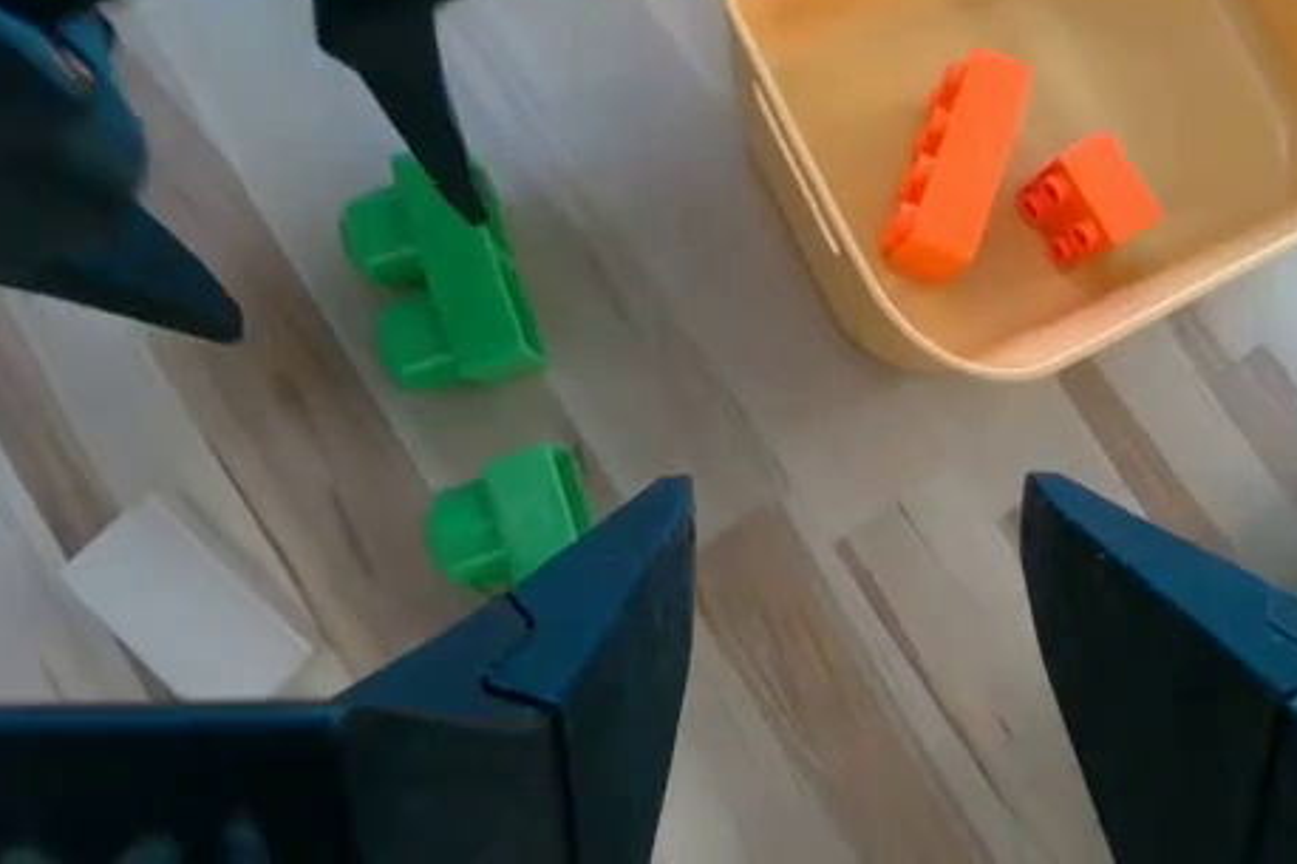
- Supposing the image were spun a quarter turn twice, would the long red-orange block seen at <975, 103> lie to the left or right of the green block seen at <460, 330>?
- Left.
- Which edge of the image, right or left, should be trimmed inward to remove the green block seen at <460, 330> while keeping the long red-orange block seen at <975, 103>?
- Left.
